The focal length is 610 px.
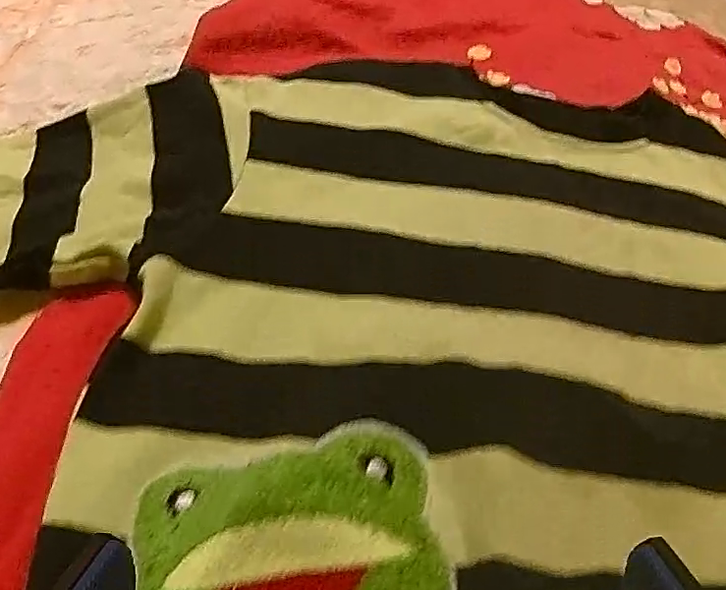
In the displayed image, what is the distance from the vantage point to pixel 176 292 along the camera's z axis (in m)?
0.259

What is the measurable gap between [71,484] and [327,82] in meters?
0.285

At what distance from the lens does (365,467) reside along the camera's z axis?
203 millimetres

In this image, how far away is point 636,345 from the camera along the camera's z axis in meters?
0.269

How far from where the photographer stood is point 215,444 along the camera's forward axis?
210 mm

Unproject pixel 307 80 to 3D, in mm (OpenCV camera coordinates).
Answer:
(-37, -141, 376)

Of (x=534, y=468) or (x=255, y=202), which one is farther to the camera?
(x=255, y=202)

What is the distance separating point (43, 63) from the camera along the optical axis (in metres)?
0.425

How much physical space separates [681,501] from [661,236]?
16.4cm

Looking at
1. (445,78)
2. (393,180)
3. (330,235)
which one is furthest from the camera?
(445,78)

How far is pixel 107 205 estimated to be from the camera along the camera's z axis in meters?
0.300

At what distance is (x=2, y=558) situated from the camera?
176mm

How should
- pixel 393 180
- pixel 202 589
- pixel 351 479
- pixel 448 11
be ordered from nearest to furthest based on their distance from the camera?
pixel 202 589
pixel 351 479
pixel 393 180
pixel 448 11

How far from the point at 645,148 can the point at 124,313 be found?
1.100 feet

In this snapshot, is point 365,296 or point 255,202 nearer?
point 365,296

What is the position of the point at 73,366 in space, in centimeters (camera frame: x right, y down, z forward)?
(-12.2, 2.7, 23.2)

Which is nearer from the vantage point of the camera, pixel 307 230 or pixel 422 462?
pixel 422 462

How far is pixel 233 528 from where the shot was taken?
0.583 feet

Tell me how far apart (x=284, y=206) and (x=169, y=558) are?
0.607ft

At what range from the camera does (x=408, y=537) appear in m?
0.186

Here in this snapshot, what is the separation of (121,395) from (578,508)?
0.184m

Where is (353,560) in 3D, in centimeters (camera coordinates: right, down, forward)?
(-0.4, 8.4, 17.9)

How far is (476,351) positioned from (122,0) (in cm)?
49.0
